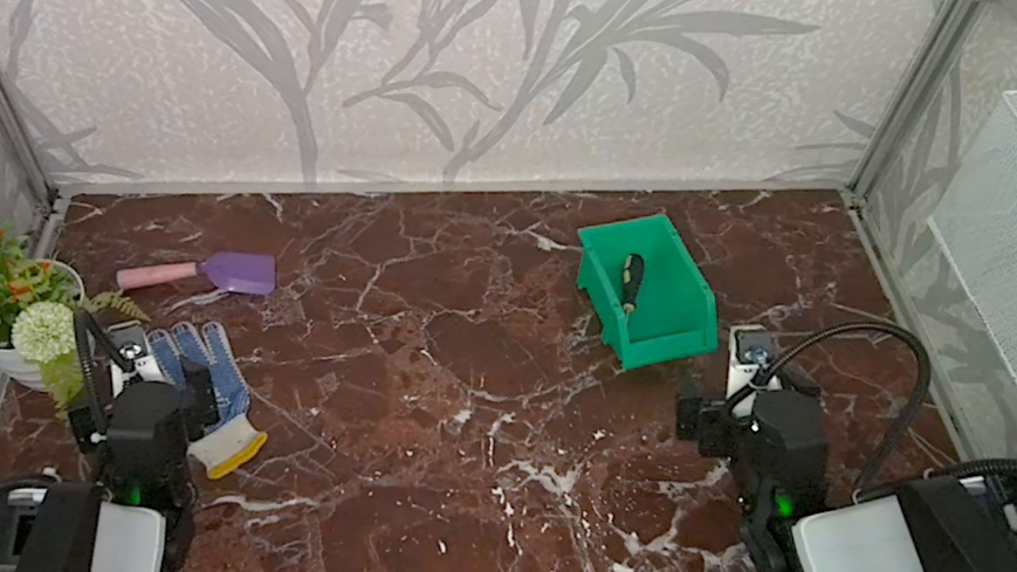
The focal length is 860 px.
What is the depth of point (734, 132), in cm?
122.0
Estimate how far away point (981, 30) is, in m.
1.03
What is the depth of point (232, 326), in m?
1.08
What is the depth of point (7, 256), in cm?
93.6
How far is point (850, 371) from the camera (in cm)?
104.9
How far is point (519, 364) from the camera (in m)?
1.05
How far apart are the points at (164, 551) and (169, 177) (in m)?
0.70
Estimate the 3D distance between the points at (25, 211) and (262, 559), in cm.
66.3
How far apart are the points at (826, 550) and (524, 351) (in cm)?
45.1
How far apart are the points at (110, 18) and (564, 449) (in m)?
0.75
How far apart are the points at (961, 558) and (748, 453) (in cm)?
28.1
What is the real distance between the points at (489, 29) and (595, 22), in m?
0.13
